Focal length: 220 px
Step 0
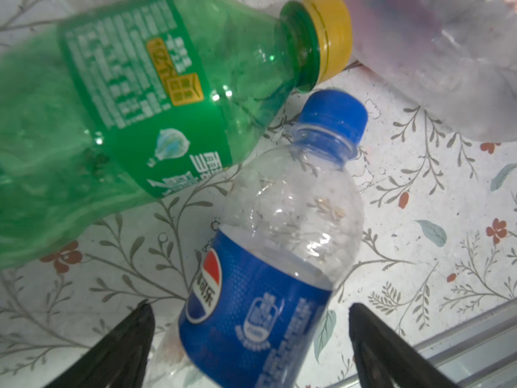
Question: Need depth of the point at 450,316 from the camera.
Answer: The distance from the camera to the point at 450,316 comes out to 0.165 metres.

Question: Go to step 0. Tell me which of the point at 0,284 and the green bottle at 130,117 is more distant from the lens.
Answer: Of the point at 0,284 and the green bottle at 130,117, the one with the larger depth is the point at 0,284.

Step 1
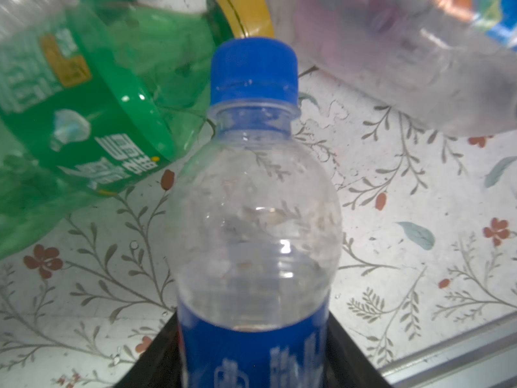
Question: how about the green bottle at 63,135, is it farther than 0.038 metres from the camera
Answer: yes

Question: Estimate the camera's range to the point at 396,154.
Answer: The distance from the camera to the point at 396,154 comes out to 0.139 metres.

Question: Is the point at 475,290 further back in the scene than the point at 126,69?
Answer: yes

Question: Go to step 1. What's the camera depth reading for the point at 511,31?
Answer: Relative to the camera, the point at 511,31 sits at a depth of 0.073 metres.

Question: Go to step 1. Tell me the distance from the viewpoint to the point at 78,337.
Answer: The range from the camera to the point at 78,337 is 0.126 metres.

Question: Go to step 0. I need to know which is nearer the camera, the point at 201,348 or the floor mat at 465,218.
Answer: Comparing how far the point at 201,348 and the floor mat at 465,218 are from the camera, the nearer is the point at 201,348.

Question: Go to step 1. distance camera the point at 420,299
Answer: The estimated depth of the point at 420,299 from the camera is 0.148 metres.

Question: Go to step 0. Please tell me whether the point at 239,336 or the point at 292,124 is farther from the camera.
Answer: Checking the point at 239,336 against the point at 292,124, the farther from the camera turns out to be the point at 292,124.

